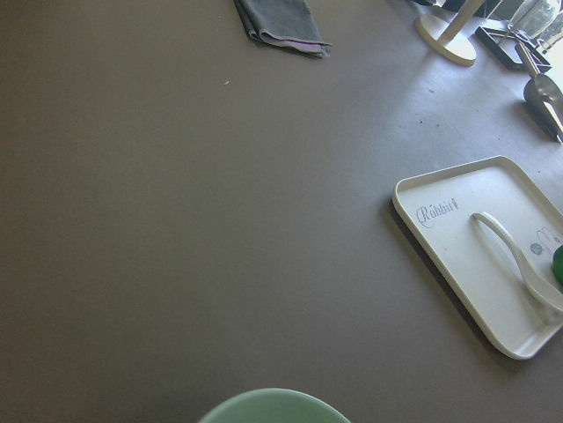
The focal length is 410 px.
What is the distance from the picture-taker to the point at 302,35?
0.587 m

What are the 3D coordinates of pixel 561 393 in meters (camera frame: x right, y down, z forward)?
(0.280, 0.180, 0.406)

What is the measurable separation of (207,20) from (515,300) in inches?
19.74

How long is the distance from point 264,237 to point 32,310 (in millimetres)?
182

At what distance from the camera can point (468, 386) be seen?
363 mm

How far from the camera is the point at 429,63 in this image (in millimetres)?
754

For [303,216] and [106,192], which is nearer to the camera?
[106,192]

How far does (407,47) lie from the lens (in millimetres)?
754

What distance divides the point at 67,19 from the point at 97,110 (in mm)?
131

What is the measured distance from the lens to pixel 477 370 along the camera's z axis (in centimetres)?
37.8

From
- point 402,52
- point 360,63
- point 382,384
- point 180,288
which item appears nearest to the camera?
point 180,288

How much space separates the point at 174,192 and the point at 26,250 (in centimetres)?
11.9

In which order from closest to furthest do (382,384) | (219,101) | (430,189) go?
(382,384) → (219,101) → (430,189)

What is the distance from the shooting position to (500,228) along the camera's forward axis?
497mm

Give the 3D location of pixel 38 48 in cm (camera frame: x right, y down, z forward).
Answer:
(-22.7, -15.4, 38.0)

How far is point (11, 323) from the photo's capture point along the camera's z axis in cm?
24.6

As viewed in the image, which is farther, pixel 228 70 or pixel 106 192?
pixel 228 70

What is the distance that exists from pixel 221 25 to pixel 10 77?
27.2 cm

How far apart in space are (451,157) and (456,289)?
9.55 inches

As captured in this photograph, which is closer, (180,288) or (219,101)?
(180,288)

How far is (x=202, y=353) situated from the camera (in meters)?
0.283

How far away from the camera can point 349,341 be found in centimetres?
33.8

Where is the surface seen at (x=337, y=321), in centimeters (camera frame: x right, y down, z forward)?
(4.7, 9.0, 34.4)
